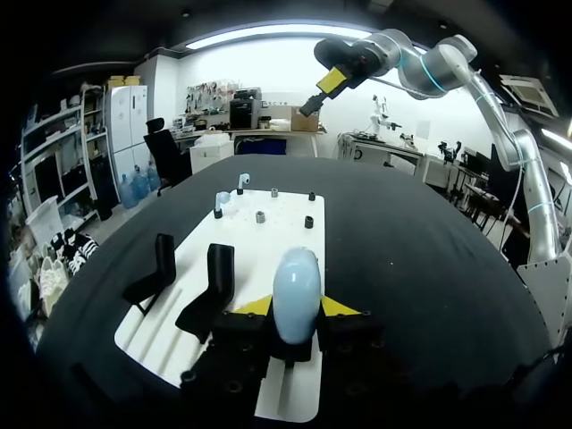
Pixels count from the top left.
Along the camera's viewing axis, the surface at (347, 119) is 2.57 m out.
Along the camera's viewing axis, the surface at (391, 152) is 2.58 m out.
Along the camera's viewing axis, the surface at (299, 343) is 0.08 m out.
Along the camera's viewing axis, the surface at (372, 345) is 0.06 m out.
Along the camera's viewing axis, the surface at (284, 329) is 0.08 m out.
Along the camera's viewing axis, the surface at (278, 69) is 2.25 m out.
